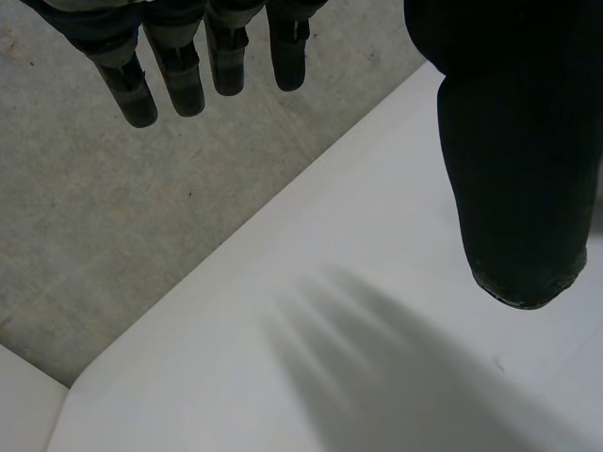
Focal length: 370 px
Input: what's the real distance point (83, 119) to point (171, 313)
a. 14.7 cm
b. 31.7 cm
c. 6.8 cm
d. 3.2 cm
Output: b
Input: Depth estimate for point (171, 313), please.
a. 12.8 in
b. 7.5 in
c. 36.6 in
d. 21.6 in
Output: d
